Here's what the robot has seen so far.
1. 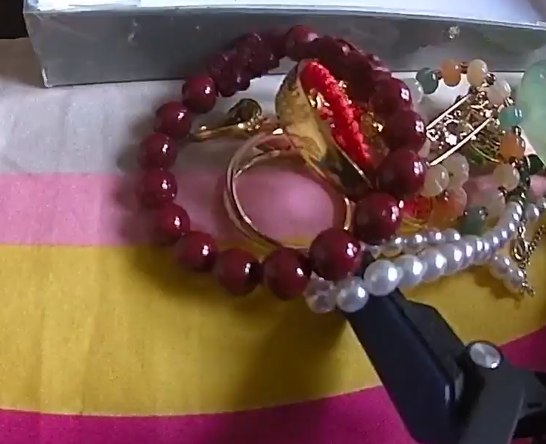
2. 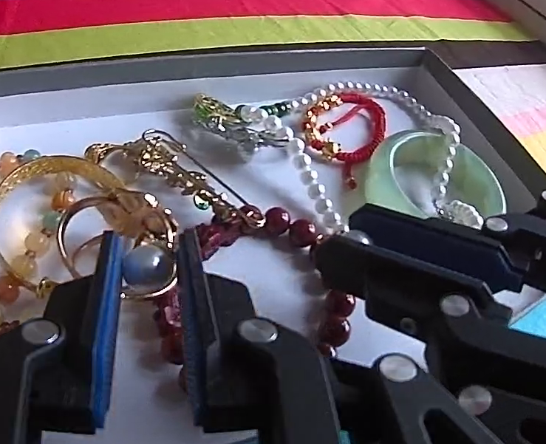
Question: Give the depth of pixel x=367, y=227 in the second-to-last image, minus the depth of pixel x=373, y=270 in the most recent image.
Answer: -3.1 centimetres

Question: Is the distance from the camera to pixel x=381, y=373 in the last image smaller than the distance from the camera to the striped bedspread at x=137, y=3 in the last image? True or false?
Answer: True

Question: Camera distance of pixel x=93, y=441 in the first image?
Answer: About 9.4 centimetres

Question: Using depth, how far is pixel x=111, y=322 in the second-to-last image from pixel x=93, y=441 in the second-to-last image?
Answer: About 3.1 centimetres

